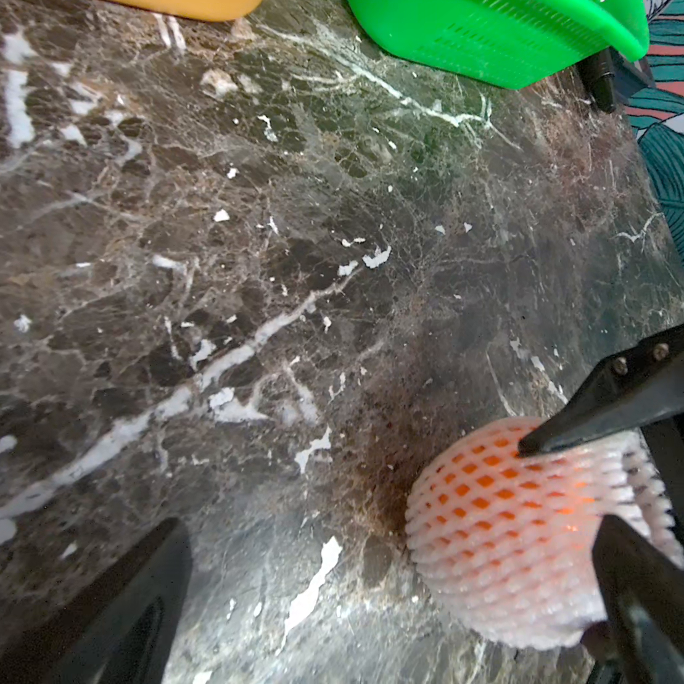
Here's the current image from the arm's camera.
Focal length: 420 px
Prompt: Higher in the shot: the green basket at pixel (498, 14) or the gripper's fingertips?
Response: The green basket at pixel (498, 14).

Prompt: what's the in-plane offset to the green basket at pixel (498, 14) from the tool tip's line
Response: 6.2 centimetres right, 11.8 centimetres up.

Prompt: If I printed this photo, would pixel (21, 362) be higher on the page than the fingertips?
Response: Yes.

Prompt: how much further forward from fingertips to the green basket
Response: 21.3 centimetres.

